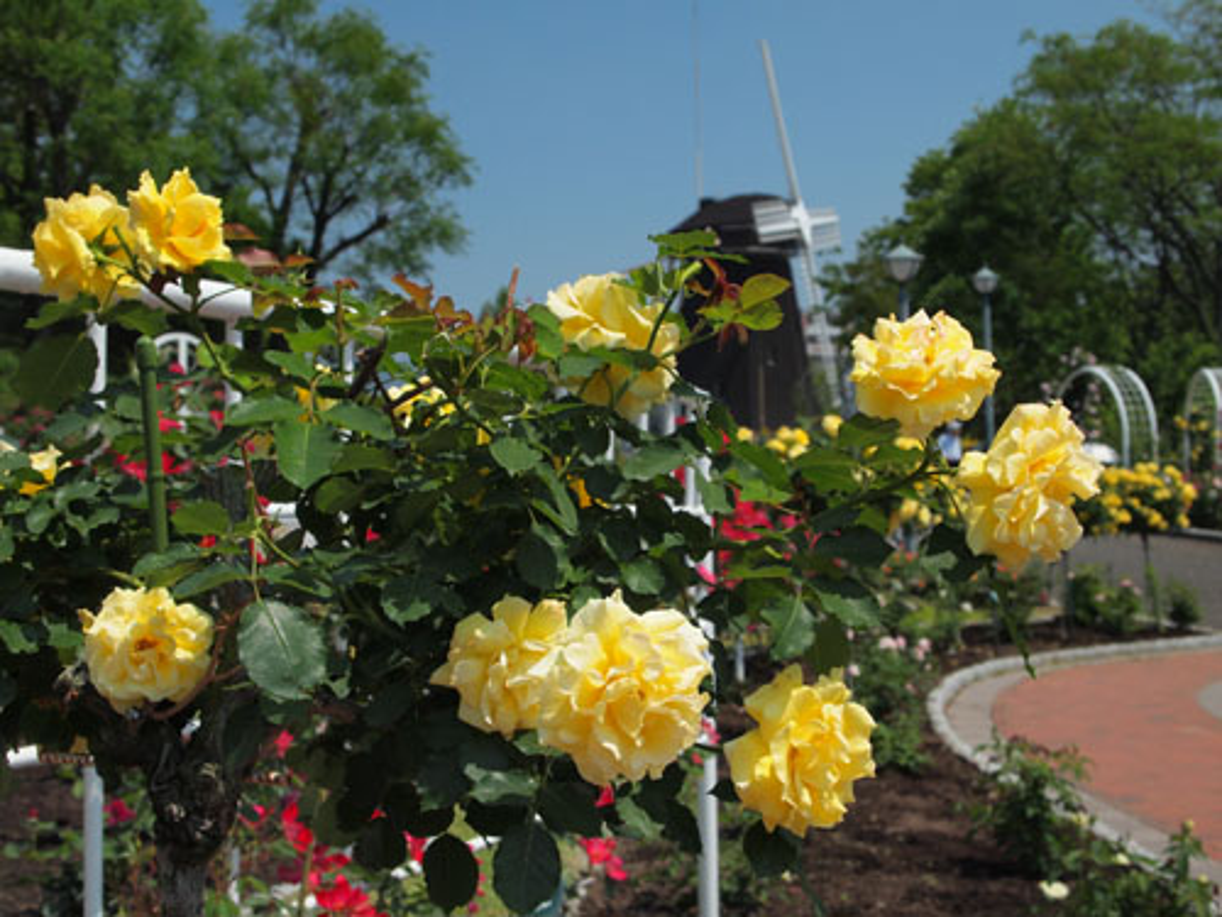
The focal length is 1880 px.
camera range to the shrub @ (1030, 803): 4568 mm.
